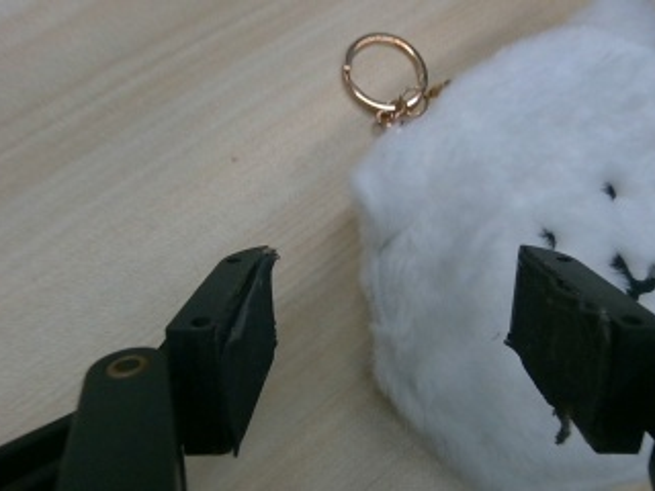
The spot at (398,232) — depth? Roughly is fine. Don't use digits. One hundred thirty-nine millimetres
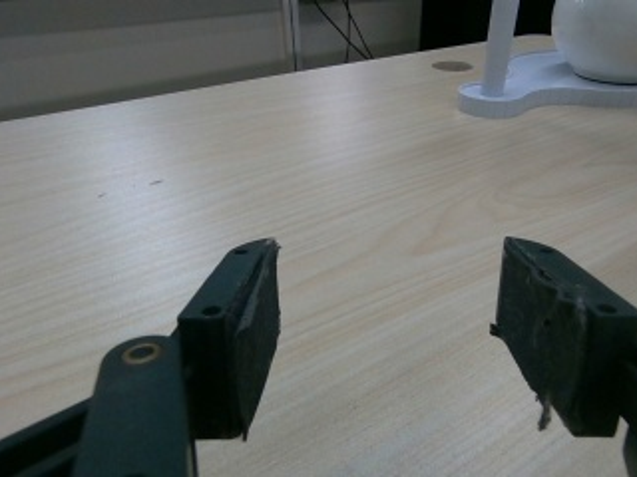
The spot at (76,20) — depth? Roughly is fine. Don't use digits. One thousand three hundred seventy-two millimetres
